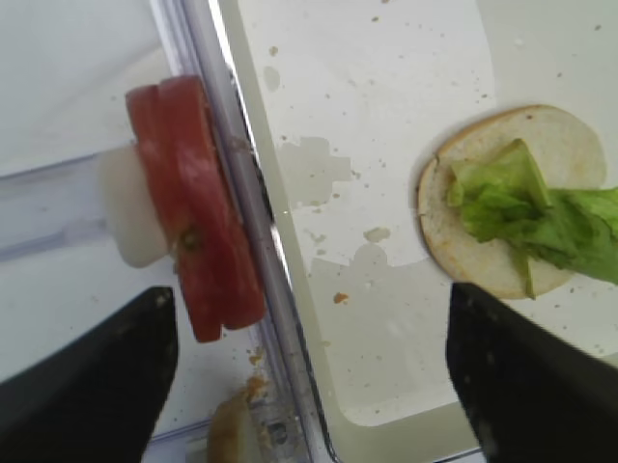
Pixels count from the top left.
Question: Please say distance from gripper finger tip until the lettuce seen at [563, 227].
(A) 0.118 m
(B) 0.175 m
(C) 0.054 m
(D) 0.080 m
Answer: A

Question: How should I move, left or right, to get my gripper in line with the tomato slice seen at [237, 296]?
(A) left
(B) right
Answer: A

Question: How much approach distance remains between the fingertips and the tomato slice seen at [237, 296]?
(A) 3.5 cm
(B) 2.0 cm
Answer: A

